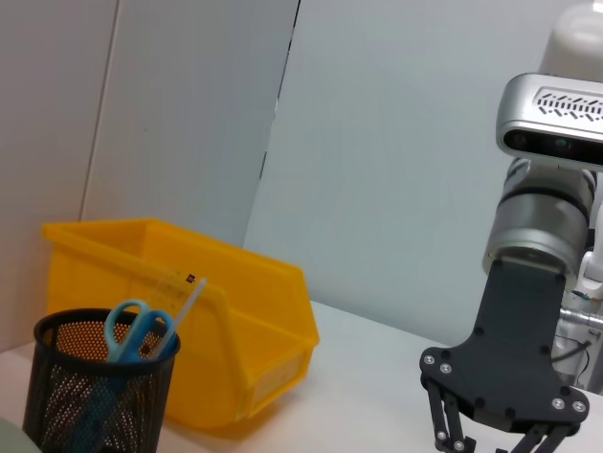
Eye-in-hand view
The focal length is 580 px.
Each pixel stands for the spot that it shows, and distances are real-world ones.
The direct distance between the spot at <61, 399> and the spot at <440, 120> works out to 663 mm.
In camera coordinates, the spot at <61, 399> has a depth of 317 mm.
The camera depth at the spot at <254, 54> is 797 mm.
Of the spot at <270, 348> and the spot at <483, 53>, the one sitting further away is the spot at <483, 53>.
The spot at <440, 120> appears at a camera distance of 838 mm.
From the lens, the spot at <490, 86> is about 814 mm away.
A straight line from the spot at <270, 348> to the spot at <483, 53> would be 522 mm long.
